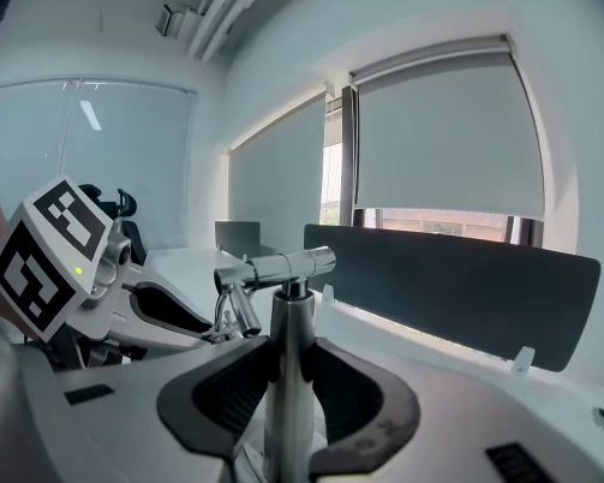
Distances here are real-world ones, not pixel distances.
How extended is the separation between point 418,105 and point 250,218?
122.1 centimetres

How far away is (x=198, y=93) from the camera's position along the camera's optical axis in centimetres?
140.3

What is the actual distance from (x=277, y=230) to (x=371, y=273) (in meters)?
0.73

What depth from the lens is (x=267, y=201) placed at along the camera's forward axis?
46.60 inches

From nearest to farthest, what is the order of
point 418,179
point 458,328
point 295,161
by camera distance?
1. point 458,328
2. point 418,179
3. point 295,161

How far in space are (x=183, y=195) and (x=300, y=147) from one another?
1.24 metres

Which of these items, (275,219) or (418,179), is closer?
(418,179)

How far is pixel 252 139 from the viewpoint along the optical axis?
132.7cm

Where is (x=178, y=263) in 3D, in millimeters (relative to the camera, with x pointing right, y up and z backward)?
(-750, -128, -967)

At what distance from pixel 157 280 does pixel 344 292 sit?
0.50 metres

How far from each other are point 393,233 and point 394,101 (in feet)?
2.04

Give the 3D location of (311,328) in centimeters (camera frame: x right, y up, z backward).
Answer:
(0.5, -4.7, -9.1)

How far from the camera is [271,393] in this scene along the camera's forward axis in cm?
8.9

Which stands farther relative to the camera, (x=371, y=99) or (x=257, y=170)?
(x=257, y=170)

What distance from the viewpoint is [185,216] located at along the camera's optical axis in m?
1.53

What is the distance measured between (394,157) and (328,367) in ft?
2.57

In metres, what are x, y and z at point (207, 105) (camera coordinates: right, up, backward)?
(-0.943, 1.397, -1.482)

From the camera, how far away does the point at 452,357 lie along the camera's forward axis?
0.982ft

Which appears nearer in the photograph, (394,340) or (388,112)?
(394,340)

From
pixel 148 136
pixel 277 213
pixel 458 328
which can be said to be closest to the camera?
pixel 458 328

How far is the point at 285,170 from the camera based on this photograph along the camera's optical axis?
104.5cm

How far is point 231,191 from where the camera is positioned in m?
1.64

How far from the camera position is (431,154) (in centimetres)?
55.0
